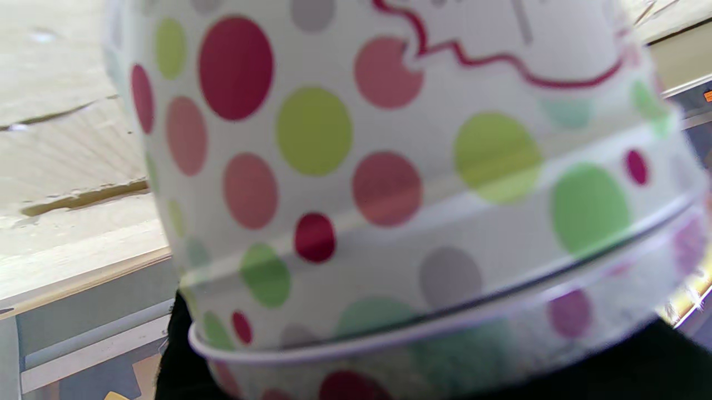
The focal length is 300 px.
(1) the depth at the point at (88, 165)? Report lengths in millimetres. Format: JSON
Solution: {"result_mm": 115}
(2) What's the distance to the point at (113, 279) from the camera position? Report lengths in millimetres. Format: JSON
Solution: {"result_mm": 419}
(3) The point at (154, 351) — depth? Report lengths in millimetres. Format: JSON
Solution: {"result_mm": 399}
(4) I'm checking: the point at (65, 198) further than 300 mm from the camera? Format: JSON
Solution: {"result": false}
(5) Measure the point at (105, 19) to the point at (113, 279), straight line. Report lengths in millimetres. Format: JSON
Solution: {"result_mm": 480}
(6) Is the distance from the camera to the point at (672, 16) smaller than the distance from the camera to the point at (104, 257)? Format: JSON
Solution: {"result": true}
